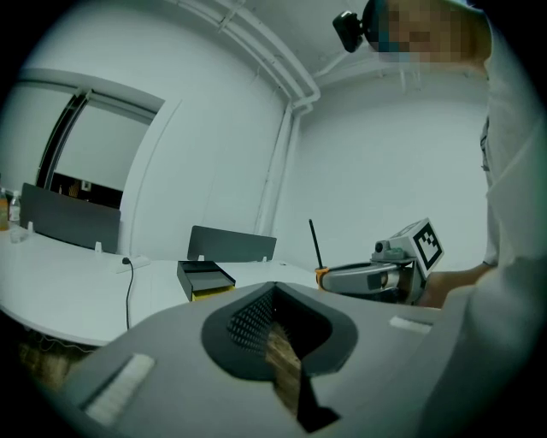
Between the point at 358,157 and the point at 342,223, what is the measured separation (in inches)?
26.77

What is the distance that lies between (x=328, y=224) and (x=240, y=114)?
4.407ft

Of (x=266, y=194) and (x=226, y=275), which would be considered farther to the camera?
(x=266, y=194)

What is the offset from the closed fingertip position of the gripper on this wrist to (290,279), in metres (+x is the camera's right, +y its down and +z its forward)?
(0.112, 0.394, 0.785)

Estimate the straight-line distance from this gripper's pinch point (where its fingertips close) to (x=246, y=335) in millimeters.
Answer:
58

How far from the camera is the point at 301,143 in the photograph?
1.537 m

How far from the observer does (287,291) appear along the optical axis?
86 mm

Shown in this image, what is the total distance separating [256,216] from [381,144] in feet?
4.721

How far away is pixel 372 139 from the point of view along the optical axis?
99.4cm

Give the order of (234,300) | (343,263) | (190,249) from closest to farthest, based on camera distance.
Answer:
1. (234,300)
2. (190,249)
3. (343,263)

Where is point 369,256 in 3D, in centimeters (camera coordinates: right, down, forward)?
(77.4, 30.5, 88.4)

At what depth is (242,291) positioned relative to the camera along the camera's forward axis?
85 mm

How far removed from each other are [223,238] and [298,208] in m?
0.835

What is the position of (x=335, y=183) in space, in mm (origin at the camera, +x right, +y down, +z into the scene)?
(609, -347, 1183)

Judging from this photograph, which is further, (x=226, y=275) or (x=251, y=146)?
(x=251, y=146)

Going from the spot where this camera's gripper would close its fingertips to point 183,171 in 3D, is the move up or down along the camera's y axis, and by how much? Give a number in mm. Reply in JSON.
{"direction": "up", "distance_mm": 378}

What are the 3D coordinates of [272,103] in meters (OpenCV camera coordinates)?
(-0.020, -1.414, 1.282)

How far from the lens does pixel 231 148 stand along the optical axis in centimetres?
99.8

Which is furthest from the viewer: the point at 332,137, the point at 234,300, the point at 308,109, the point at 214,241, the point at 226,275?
the point at 308,109

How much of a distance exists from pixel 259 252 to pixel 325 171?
106.6 centimetres

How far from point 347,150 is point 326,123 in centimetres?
53.5

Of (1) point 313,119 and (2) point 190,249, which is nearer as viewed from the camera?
(2) point 190,249

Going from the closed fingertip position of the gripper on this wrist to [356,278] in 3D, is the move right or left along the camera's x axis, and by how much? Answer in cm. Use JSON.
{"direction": "right", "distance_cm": 9.8}

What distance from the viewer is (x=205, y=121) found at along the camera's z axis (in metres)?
0.799

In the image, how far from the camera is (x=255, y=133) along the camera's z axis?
3.823ft

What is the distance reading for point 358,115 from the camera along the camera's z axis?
1103 millimetres

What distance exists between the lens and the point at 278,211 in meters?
1.392
